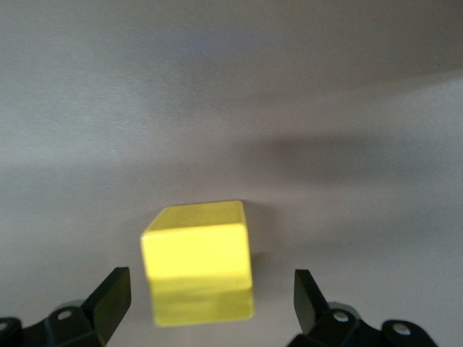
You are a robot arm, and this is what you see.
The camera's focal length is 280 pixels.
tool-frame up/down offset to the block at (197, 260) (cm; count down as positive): -2.4
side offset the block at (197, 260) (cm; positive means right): -0.6
